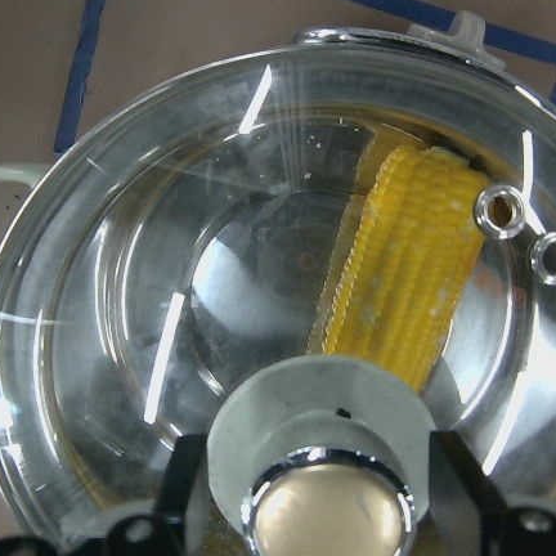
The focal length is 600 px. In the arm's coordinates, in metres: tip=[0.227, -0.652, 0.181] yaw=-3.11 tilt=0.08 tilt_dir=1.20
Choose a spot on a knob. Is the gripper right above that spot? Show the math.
Knob: pixel (330, 518)
Spot straight below the gripper: (316, 462)
Offset right in the picture ≈ 0.003 m
Offset up in the picture ≈ -0.007 m
Picture right, in the arm's axes = (cos(yaw), sin(yaw)) = (cos(-3.11), sin(-3.11)) = (-1.000, -0.032)
Picture up, in the arm's axes = (-sin(yaw), cos(yaw)) = (0.032, -1.000)
Move = offset right × picture right + offset up × picture up = 0.003 × (-1.000, -0.032) + (-0.007) × (0.032, -1.000) = (-0.003, 0.007) m
New position = tip + move = (0.227, -0.652) + (-0.003, 0.007) = (0.224, -0.645) m
Length of the move = √((-0.003)² + 0.007²) = 0.008 m
Lined up (within 0.02 m)? 0.008 < 0.02, so yes
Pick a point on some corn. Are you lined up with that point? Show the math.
Corn: pixel (406, 272)
Spot straight below the gripper: (316, 462)
Offset right in the picture ≈ 0.038 m
Offset up in the picture ≈ 0.033 m
Picture right, in the arm's axes = (cos(yaw), sin(yaw)) = (cos(-3.11), sin(-3.11)) = (-1.000, -0.032)
Picture up, in the arm's axes = (-sin(yaw), cos(yaw)) = (0.032, -1.000)
Move = offset right × picture right + offset up × picture up = 0.038 × (-1.000, -0.032) + 0.033 × (0.032, -1.000) = (-0.037, -0.034) m
New position = tip + move = (0.227, -0.652) + (-0.037, -0.034) = (0.190, -0.686) m
Length of the move = √((-0.037)² + (-0.034)²) = 0.050 m
Lined up (within 0.02 m)? 0.050 ≥ 0.02, so no
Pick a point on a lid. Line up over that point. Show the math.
Lid: pixel (116, 324)
Spot straight below the gripper: (316, 462)
Offset right in the picture ≈ -0.082 m
Offset up in the picture ≈ 0.009 m
Picture right, in the arm's axes = (cos(yaw), sin(yaw)) = (cos(-3.11), sin(-3.11)) = (-1.000, -0.032)
Picture up, in the arm's axes = (-sin(yaw), cos(yaw)) = (0.032, -1.000)
Move = offset right × picture right + offset up × picture up = -0.082 × (-1.000, -0.032) + 0.009 × (0.032, -1.000) = (0.082, -0.006) m
New position = tip + move = (0.227, -0.652) + (0.082, -0.006) = (0.309, -0.658) m
Length of the move = √(0.082² + (-0.006)²) = 0.082 m
Lined up to begin with (within 0.02 m)? 0.082 ≥ 0.02, so no
